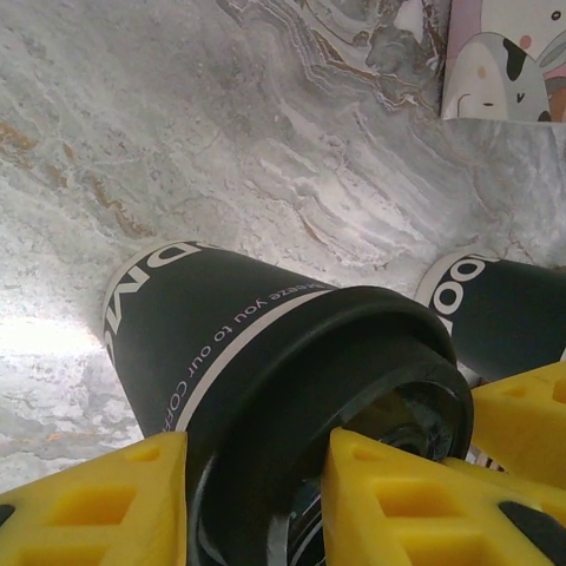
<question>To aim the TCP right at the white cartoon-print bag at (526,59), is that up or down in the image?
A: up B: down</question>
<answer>A: up</answer>
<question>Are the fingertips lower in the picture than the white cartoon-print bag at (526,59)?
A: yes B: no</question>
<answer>A: yes</answer>
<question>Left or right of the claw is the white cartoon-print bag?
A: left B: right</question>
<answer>B: right</answer>
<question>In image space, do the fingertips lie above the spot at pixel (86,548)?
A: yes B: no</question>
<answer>A: yes</answer>
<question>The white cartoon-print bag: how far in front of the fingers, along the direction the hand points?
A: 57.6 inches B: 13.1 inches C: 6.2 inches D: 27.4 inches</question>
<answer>C: 6.2 inches</answer>
